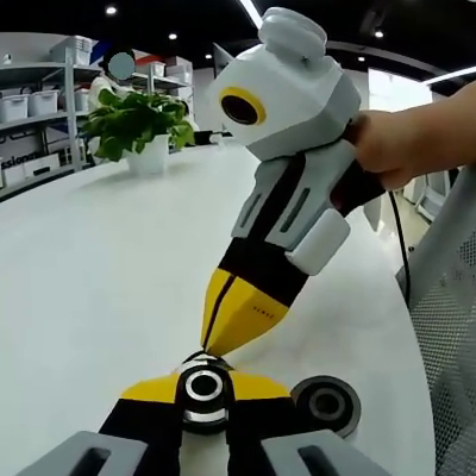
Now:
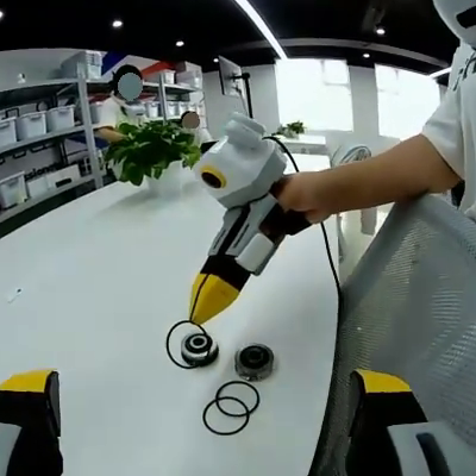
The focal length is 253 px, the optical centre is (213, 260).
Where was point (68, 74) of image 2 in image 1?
[56, 59]
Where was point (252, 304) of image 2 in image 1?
hidden
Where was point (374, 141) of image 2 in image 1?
hidden
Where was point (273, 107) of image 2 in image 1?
hidden
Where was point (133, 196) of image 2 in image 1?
[111, 177]
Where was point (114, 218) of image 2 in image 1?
[85, 196]
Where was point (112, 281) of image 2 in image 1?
[65, 267]
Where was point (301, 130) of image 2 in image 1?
hidden
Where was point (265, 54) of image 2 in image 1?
hidden
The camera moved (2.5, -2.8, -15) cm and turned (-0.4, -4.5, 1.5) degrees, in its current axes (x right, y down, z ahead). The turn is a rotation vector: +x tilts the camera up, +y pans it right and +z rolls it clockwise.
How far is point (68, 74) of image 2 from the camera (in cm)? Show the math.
In image 1: (56, 59)
Lens distortion: too large to triangulate
Estimated depth ≈ 187.6 cm
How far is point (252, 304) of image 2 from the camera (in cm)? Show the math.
In image 1: hidden, so can't triangulate
Estimated depth ≈ 35.1 cm
